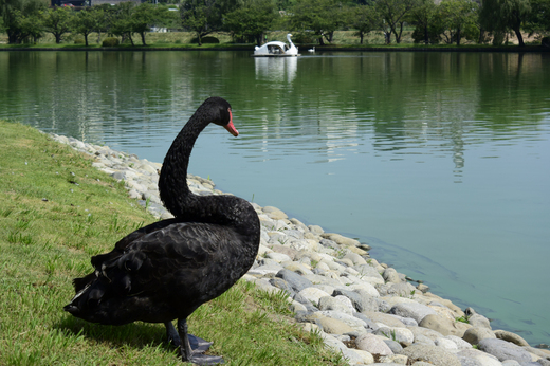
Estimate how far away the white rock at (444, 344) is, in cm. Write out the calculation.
Opposite edges: (435, 340), (457, 348)
True size ≈ 27.9 cm
Size in pixels = √((457 − 435)² + (348 − 340)²) = 23 px
Focal length ≈ 550 px
Depth = focal length × true size / size in pixels = 550 × 27.9 / 23 = 667.2 cm
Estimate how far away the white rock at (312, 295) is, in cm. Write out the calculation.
Opposite edges: (298, 293), (330, 295)
True size ≈ 39.5 cm
Size in pixels = √((330 − 298)² + (295 − 293)²) = 32 px
Depth = focal length × true size / size in pixels = 550 × 39.5 / 32 = 678.9 cm
